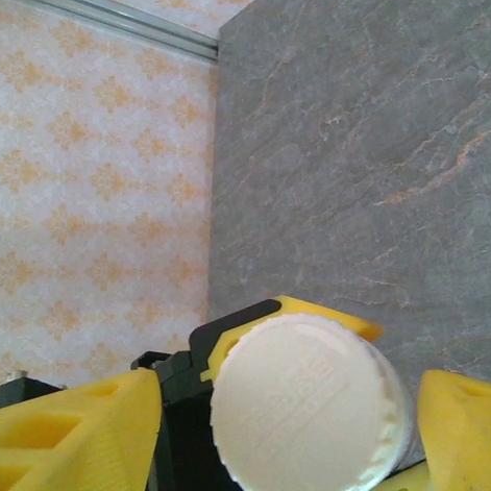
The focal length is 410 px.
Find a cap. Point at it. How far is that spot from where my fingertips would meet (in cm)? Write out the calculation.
Where the fingertips would meet: at (289, 390), depth ≈ 9.3 cm
Cap: at (304, 408), depth ≈ 9.5 cm
Ahead = object depth - fingertip depth = 9.5 - 9.3 = 0.2 cm
Right of the fingertips ≈ 0.4 cm
Down from the fingertips ≈ 0.5 cm
Distance = √(ahead² + right² + down²) = √(0.2² + 0.4² + 0.5²) = 0.7 cm
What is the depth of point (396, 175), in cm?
39.5
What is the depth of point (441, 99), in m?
0.359
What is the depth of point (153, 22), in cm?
66.3
